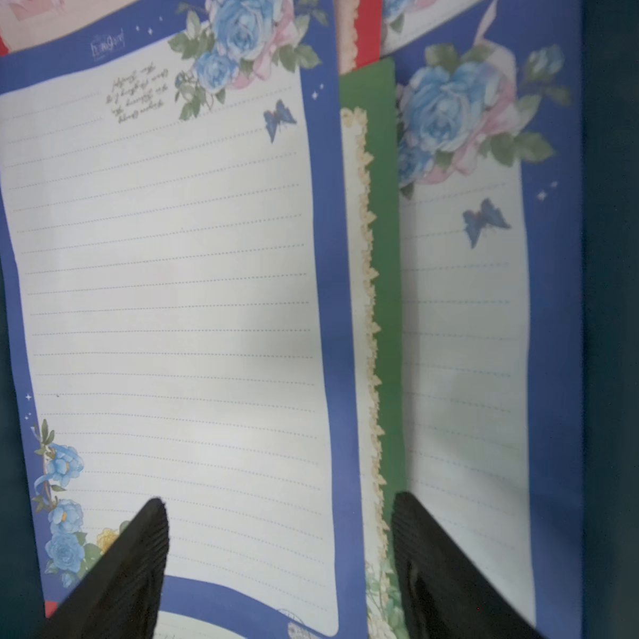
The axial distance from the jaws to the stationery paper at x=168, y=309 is 7 cm.
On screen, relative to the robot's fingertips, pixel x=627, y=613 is lower.
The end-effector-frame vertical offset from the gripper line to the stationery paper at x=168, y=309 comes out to 2 cm up.
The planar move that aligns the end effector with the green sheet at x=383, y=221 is 3 cm to the right and 6 cm up.
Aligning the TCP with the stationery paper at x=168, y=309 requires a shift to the left.
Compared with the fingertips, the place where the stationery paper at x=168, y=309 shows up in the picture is higher.
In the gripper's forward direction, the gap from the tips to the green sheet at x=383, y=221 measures 5 cm.
